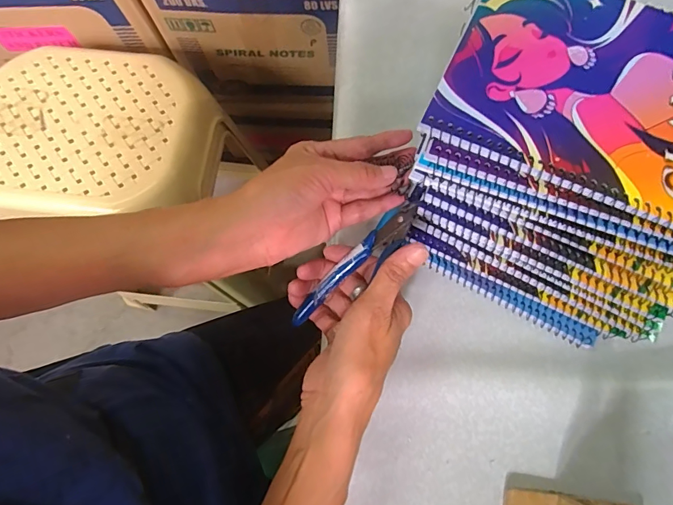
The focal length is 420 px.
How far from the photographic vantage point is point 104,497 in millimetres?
254

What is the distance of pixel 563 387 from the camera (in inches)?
12.27

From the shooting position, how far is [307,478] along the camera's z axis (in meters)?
0.25

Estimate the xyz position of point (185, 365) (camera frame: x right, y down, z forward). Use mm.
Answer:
(-169, 128, 481)

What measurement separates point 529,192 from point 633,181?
56mm

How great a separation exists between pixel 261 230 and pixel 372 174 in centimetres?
8.7

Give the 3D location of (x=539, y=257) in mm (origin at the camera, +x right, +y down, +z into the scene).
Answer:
(145, 4, 295)

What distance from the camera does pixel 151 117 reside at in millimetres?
628

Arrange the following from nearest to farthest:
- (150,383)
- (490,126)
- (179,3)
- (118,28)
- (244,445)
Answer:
(490,126)
(150,383)
(244,445)
(179,3)
(118,28)

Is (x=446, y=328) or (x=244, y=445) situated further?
(x=244, y=445)

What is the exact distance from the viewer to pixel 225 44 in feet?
2.38

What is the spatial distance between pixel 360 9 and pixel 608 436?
0.45 meters

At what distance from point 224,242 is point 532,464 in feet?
0.91

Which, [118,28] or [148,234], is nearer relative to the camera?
[148,234]

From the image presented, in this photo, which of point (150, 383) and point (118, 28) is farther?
point (118, 28)

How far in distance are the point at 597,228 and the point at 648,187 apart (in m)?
0.04

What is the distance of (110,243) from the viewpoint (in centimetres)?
28.4

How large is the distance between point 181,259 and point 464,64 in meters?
0.22

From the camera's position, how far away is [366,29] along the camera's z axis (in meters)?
0.42

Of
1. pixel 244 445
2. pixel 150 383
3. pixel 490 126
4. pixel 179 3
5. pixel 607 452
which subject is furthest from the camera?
pixel 179 3

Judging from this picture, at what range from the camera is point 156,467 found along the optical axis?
13.83 inches

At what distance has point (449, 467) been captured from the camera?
308 mm

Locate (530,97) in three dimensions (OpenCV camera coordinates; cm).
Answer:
(12.0, -9.6, 25.7)
